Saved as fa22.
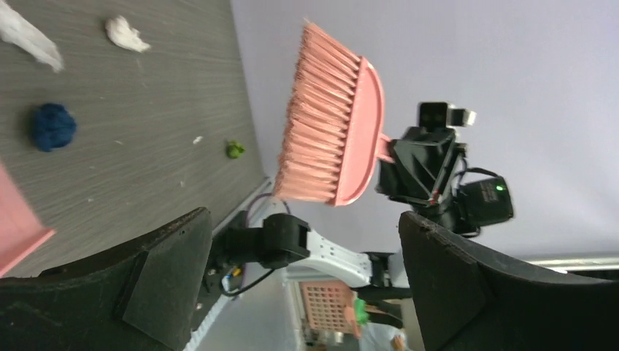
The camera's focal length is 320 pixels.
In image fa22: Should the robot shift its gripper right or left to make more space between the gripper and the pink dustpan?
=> Right
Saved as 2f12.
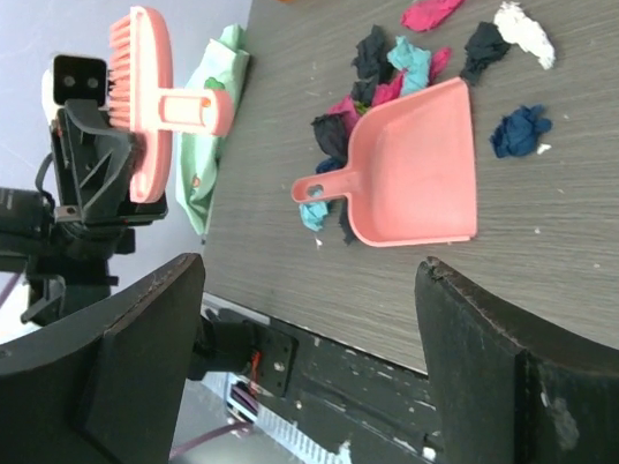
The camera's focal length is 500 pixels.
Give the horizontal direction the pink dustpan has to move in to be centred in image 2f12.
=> Left
